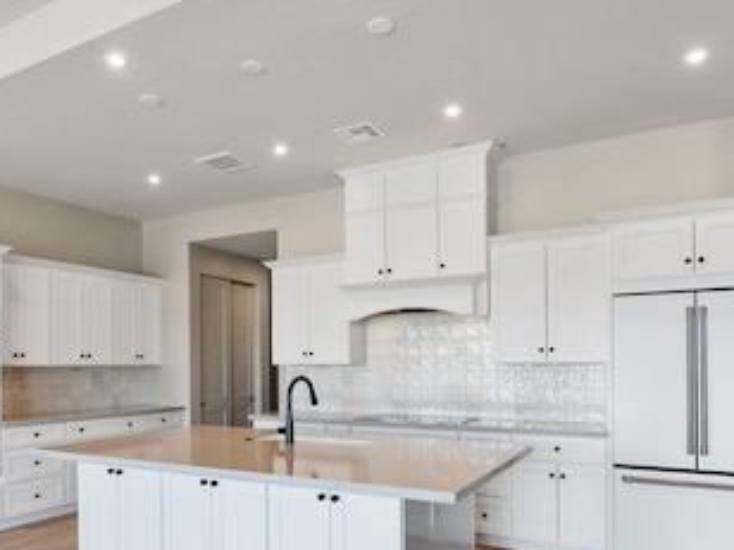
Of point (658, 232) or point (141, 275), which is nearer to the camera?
point (658, 232)

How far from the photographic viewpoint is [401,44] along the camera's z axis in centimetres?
340

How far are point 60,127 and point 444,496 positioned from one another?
3585mm

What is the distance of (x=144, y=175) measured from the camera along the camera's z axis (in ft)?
17.4

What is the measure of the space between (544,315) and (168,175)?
3.22 meters

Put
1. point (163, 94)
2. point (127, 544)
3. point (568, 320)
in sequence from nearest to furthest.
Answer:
point (127, 544) → point (163, 94) → point (568, 320)

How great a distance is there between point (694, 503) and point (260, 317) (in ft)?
17.4

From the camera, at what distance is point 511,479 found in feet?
14.2

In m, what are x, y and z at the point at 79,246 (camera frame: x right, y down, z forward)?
(-2.88, -0.28, 6.11)

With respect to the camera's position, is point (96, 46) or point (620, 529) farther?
point (620, 529)

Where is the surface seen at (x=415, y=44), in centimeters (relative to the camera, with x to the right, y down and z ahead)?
(22, -114, 341)

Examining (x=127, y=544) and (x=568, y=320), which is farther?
(x=568, y=320)

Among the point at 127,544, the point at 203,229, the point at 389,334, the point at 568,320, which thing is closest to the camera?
the point at 127,544

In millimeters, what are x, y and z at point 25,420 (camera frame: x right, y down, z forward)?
(-2810, 1186, 4798)

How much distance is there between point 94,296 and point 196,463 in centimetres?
354

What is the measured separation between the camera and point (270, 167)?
5284mm

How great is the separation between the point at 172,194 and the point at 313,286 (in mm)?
1653

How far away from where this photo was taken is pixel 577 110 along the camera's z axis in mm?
4368

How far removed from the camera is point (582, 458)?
4.18m

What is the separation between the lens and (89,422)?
17.0 feet

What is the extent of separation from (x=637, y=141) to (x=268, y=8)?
2991 mm

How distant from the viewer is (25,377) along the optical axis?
536 centimetres

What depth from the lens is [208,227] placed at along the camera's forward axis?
6.54m
